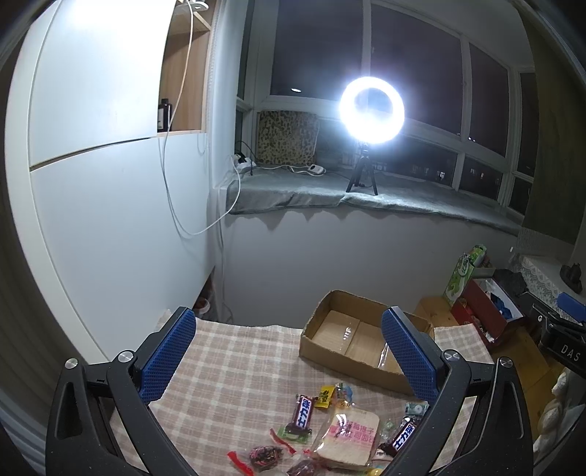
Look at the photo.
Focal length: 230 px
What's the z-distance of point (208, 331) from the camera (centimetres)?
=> 44.0 centimetres
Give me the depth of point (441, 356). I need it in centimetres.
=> 6.3 centimetres
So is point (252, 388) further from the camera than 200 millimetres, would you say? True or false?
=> True
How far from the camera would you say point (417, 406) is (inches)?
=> 11.2 inches
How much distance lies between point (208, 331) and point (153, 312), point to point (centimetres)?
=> 13.8 centimetres
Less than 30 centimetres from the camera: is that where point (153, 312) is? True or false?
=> False
